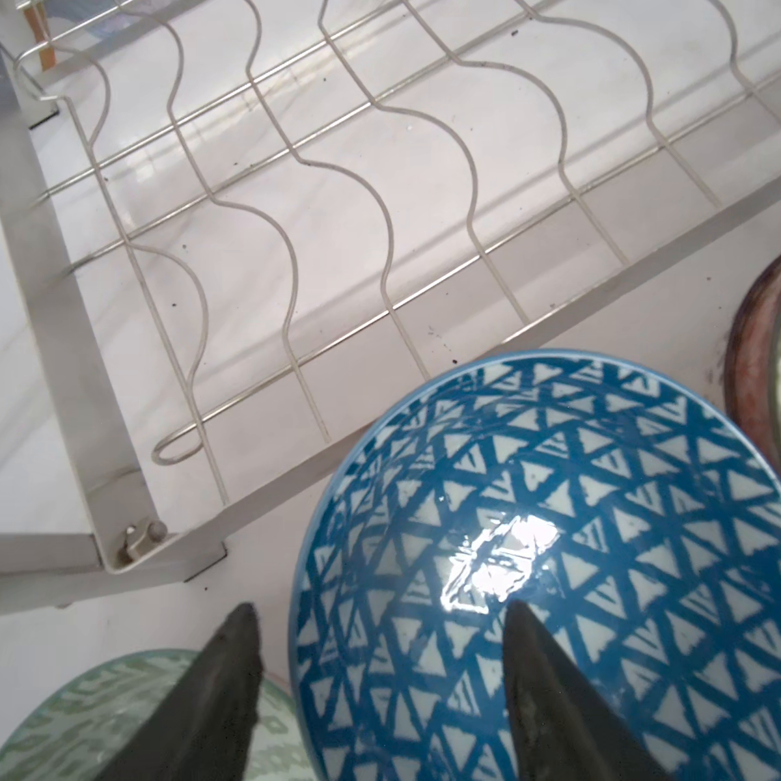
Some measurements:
Along the approach axis, how far is the blue triangle bowl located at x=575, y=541 ahead of the jaws? 3.7cm
How far left or right should I steer the arm to line up with the blue triangle bowl? right 6.0cm
